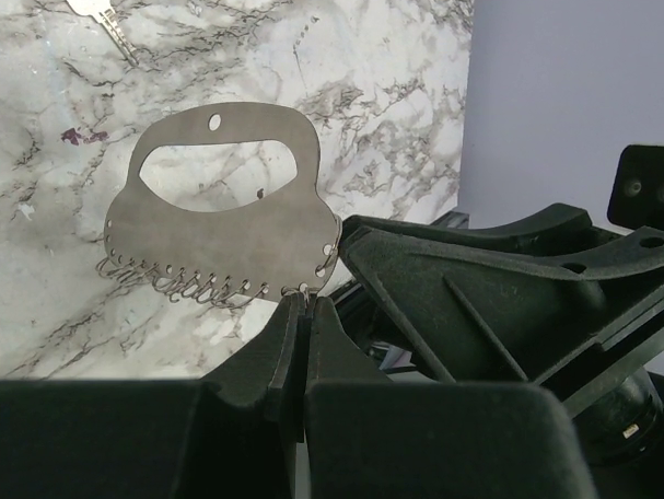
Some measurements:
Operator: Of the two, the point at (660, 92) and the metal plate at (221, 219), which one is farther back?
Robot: The point at (660, 92) is the farther one.
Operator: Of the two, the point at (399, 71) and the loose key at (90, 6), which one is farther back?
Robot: The point at (399, 71) is the farther one.
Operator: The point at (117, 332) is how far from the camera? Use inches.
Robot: Maybe 11.1 in.
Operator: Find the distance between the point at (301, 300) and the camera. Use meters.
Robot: The camera is 0.137 m from the point at (301, 300).
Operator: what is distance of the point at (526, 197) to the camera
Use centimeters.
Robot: 70.2 cm.
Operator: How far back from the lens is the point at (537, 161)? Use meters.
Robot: Somewhere near 0.672 m.
